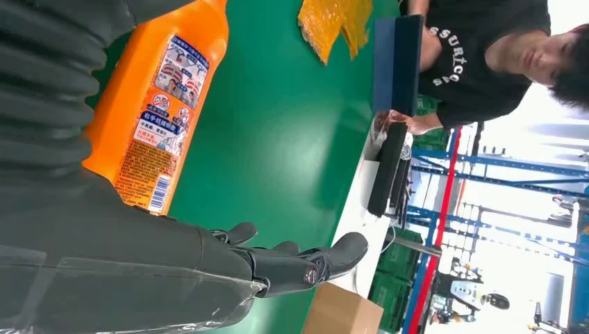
**How far back from the lens is the spot at 274,303? No need to be exact.**
0.60 m.

**How far back from the lens is the spot at 150,49? No need to be exact.**
0.25 m.

**How far back from the lens is the spot at 115,165? No need to be exact.**
0.24 m.

**How far back from the lens is the label-up bottle located at 162,105? No need to be exact.**
0.27 m.

